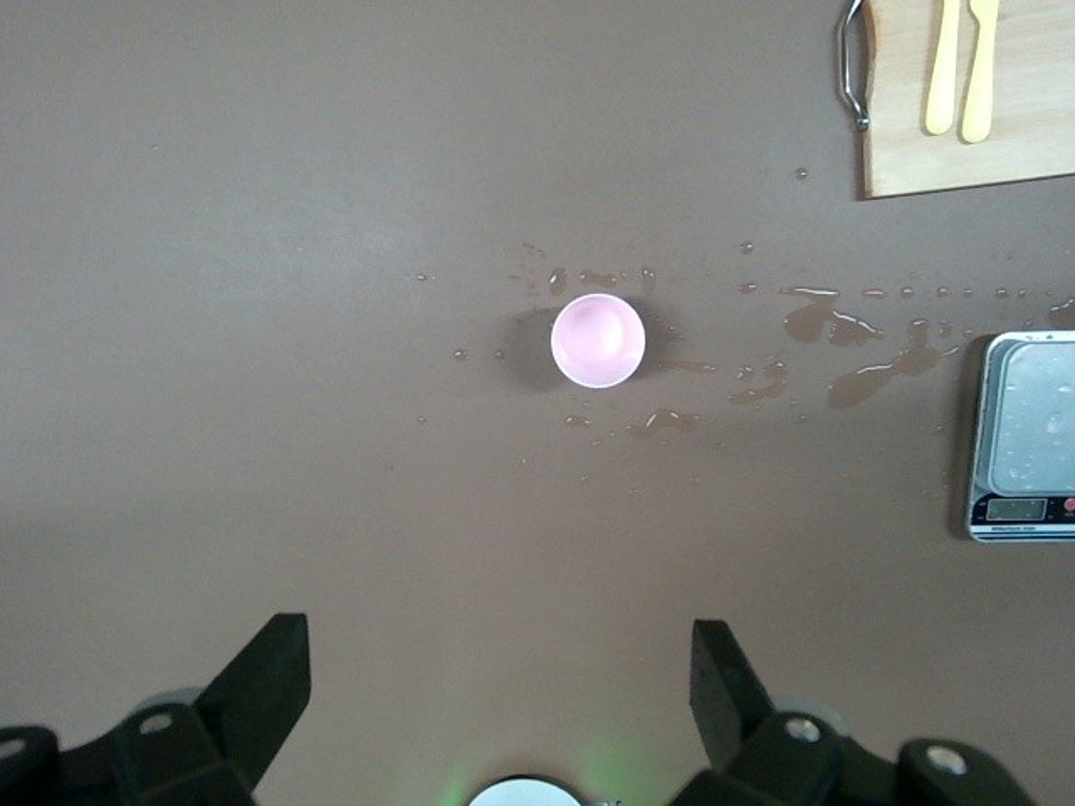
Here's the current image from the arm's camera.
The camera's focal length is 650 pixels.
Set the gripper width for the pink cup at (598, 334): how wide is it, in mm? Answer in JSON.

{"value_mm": 80}

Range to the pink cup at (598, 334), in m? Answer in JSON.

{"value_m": 0.577}

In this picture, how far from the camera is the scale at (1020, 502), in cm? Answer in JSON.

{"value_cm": 60.8}

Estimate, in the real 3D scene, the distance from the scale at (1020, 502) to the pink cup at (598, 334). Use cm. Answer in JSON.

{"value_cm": 43.0}

